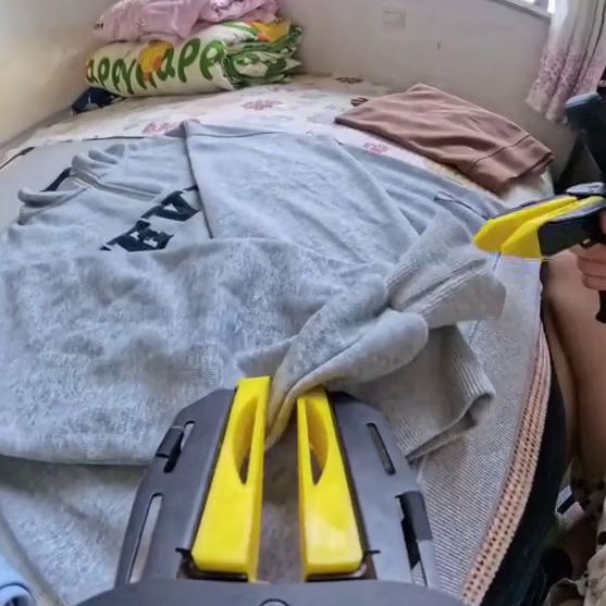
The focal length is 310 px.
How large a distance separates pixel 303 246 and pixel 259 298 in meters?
0.087

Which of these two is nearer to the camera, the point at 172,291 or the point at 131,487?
the point at 131,487

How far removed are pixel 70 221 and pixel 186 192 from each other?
0.192 m

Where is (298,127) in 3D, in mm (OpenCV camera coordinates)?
(-5, -403, 657)

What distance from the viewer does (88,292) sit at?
27.4 centimetres

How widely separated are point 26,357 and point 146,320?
13.9 cm

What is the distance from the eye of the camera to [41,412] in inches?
7.30

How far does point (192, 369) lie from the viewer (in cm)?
21.3

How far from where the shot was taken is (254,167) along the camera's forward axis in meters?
0.444

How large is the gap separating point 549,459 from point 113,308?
440 mm

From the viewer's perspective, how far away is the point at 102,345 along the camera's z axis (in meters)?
0.232

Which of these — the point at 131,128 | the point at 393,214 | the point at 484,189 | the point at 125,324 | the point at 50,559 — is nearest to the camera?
the point at 50,559

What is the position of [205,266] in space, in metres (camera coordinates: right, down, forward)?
(-0.090, -0.037, 0.280)

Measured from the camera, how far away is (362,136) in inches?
24.54

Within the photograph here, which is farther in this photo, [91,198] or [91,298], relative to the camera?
[91,198]

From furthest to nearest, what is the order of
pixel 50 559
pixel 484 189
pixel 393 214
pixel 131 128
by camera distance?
1. pixel 131 128
2. pixel 484 189
3. pixel 393 214
4. pixel 50 559

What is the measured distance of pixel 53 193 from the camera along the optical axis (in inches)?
17.09

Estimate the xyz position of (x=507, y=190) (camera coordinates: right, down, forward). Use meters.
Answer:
(0.404, -0.244, 0.530)

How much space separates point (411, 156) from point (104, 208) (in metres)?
0.542

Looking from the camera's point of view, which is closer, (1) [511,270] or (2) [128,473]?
(2) [128,473]

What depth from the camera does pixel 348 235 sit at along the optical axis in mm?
333

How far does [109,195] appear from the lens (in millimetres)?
424

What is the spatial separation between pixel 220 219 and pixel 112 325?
0.535 ft
